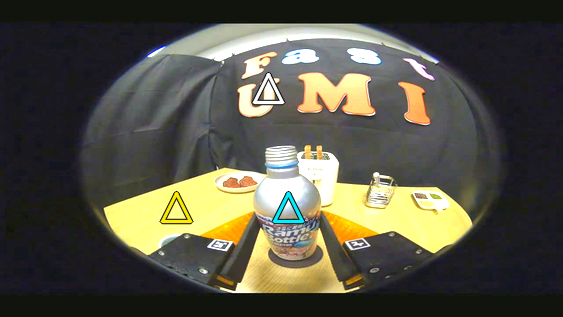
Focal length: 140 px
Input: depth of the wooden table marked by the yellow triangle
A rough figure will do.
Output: about 340mm
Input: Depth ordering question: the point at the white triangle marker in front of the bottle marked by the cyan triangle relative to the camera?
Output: no
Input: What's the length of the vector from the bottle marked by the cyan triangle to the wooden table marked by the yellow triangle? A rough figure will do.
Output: about 436mm
